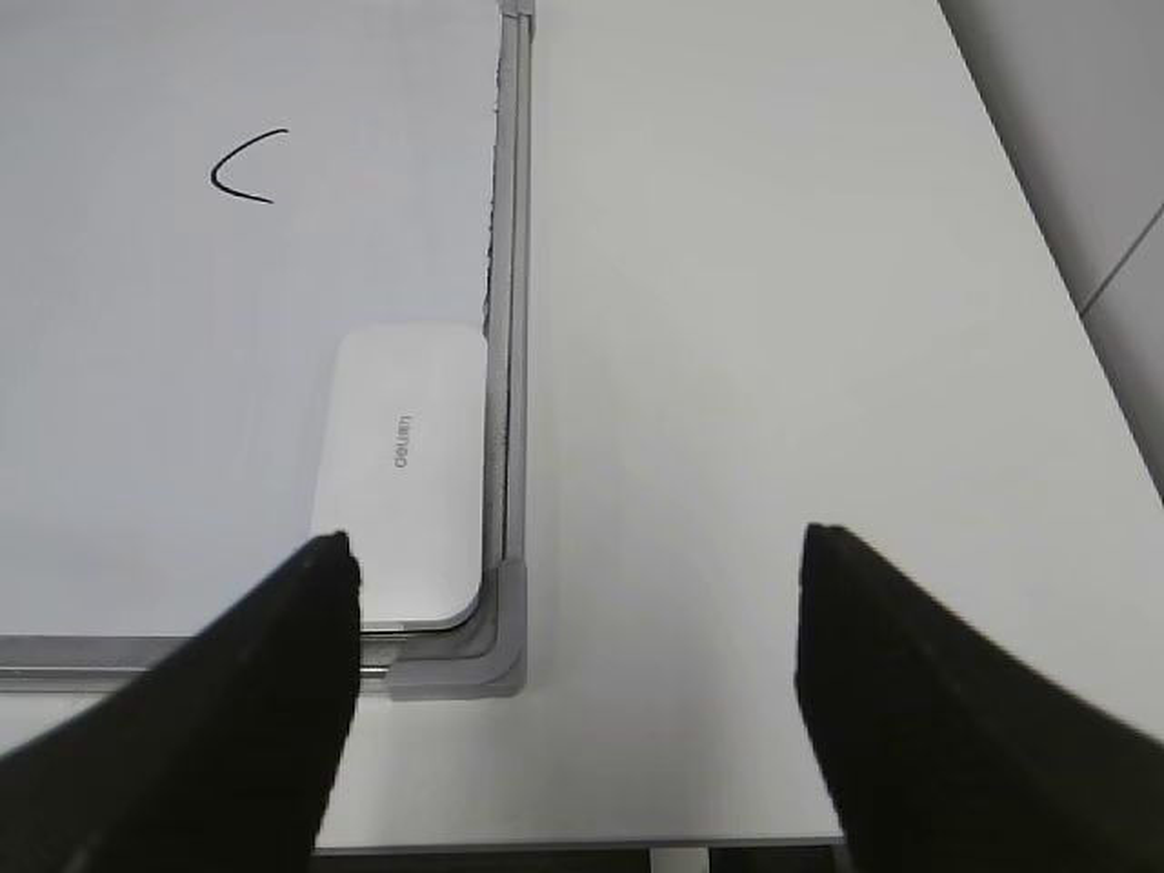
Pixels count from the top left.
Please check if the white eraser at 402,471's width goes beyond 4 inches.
No.
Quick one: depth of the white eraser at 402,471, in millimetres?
The white eraser at 402,471 sits about 345 millimetres away.
